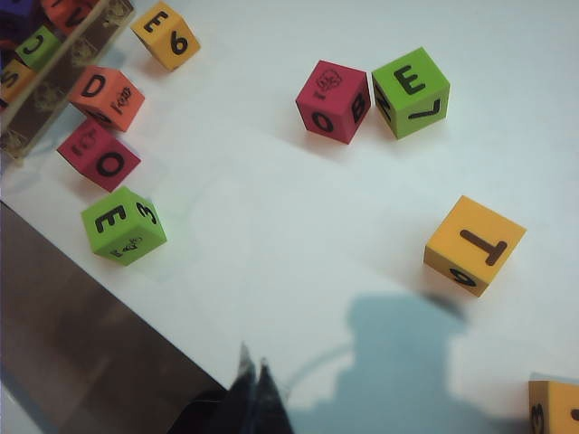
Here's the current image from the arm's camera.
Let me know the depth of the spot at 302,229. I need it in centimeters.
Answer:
Around 39.3 centimetres.
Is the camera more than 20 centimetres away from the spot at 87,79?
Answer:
Yes.
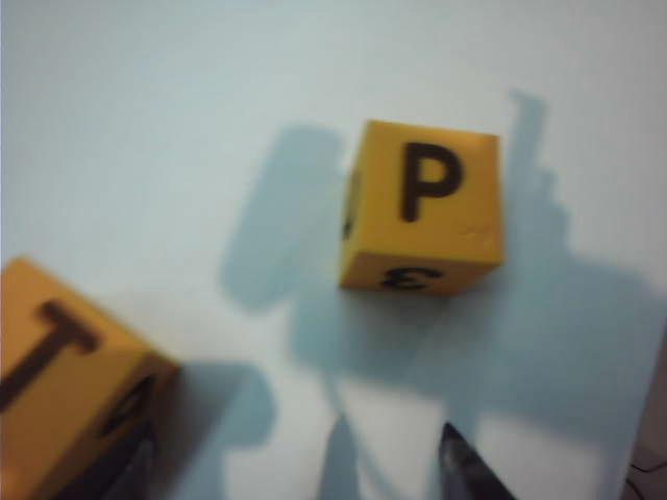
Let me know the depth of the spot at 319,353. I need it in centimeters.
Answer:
Around 18.9 centimetres.
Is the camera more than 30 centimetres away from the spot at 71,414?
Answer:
No.
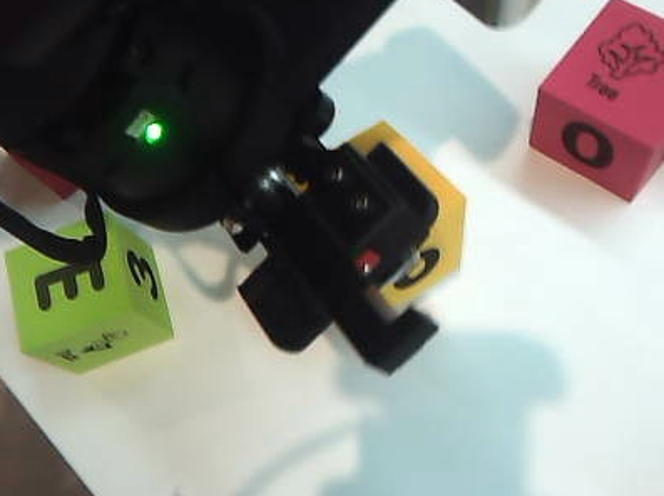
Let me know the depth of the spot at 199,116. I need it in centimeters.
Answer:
Around 17.3 centimetres.
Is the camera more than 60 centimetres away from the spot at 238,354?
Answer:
No.
